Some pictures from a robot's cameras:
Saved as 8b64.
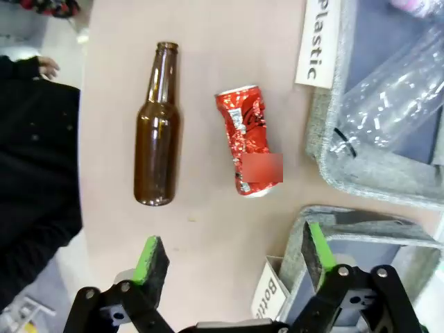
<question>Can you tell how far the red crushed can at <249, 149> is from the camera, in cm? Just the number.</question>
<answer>27.5</answer>
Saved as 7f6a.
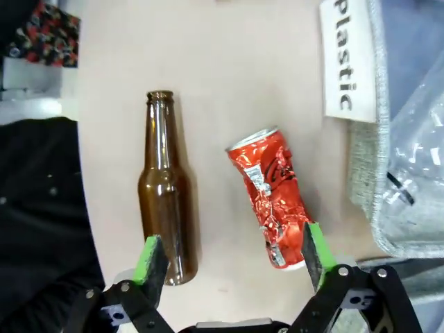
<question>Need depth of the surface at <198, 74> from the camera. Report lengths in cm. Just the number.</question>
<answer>24.0</answer>
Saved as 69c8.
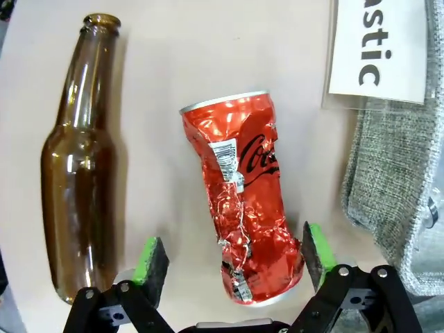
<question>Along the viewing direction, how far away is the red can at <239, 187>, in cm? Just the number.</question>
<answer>12.9</answer>
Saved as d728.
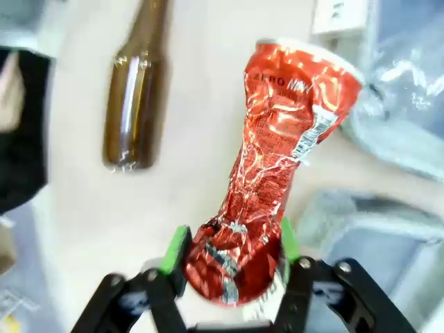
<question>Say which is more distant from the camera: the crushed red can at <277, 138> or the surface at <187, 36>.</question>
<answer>surface at <187, 36></answer>
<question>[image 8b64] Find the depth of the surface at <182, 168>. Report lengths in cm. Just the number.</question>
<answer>33.0</answer>
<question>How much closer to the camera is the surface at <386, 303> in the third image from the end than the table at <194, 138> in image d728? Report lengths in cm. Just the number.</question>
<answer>18.7</answer>
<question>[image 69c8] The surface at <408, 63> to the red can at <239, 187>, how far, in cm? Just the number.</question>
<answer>11.0</answer>
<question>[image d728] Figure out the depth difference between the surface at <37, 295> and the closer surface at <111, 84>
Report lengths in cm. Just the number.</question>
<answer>131.5</answer>
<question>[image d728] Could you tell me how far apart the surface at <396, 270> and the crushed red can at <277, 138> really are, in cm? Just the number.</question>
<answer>30.5</answer>
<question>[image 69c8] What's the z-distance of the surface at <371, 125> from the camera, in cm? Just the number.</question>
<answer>13.8</answer>
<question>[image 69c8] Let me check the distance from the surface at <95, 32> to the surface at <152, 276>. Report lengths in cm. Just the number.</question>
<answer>14.2</answer>
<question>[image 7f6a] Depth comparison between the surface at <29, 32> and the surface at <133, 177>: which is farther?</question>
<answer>surface at <29, 32></answer>
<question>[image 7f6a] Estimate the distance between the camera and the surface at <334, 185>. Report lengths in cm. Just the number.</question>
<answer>22.9</answer>
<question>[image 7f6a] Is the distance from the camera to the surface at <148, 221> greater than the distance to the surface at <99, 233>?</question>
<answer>No</answer>
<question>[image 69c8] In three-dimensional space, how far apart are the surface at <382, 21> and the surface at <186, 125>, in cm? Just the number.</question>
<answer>12.7</answer>
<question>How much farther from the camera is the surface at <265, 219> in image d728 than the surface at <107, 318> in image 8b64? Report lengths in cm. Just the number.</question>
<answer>3.4</answer>
